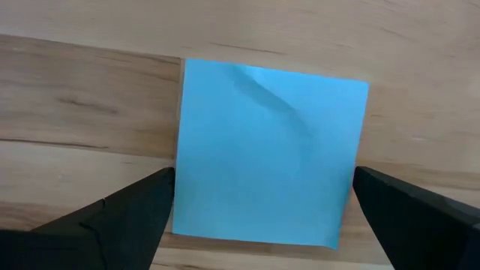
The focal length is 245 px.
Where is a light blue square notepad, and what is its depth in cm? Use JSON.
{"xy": [270, 153], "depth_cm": 10.3}
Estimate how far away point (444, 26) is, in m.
0.101
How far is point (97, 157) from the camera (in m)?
0.102
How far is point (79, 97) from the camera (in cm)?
9.8
